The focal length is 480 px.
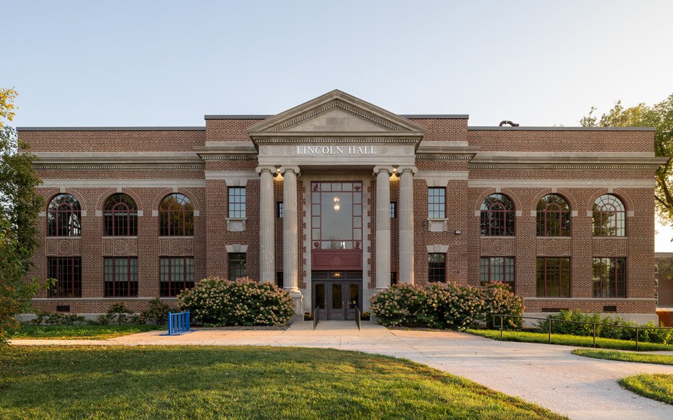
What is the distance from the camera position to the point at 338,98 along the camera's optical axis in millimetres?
25625

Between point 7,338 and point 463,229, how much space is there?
2188cm

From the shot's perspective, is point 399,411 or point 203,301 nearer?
point 399,411

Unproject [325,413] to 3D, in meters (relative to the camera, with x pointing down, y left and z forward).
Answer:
(3.37, 0.18, 8.02)

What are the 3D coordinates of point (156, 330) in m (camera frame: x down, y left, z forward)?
(5.66, 8.41, 22.66)

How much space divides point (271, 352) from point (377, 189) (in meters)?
13.6

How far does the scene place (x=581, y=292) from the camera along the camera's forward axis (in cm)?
2848

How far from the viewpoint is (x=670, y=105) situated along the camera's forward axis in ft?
112

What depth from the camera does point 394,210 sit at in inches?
1086

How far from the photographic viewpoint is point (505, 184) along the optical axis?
2897 centimetres

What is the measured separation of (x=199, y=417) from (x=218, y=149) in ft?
69.2

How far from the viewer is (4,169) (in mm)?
23797

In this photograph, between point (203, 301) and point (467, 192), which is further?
point (467, 192)

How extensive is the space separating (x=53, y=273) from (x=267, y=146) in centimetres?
1503

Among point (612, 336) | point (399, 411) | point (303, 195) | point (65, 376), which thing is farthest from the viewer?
point (303, 195)

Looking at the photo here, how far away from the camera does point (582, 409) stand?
869cm

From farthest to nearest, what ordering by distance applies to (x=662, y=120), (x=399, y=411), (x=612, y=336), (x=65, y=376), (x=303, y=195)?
(x=662, y=120) > (x=303, y=195) > (x=612, y=336) > (x=65, y=376) > (x=399, y=411)

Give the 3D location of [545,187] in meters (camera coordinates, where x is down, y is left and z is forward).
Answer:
(-1.34, -12.51, 28.97)

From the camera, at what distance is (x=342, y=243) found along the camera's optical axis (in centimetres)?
2708

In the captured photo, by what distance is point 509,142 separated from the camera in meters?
29.3

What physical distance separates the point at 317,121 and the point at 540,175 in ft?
45.6

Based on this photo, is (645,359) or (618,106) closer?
(645,359)

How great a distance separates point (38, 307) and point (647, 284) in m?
35.5
